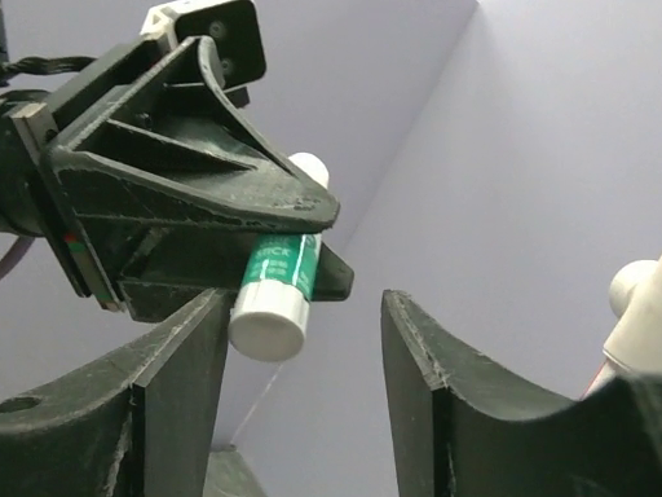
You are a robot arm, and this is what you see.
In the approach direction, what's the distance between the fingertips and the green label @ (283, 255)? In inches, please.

About 0.4in

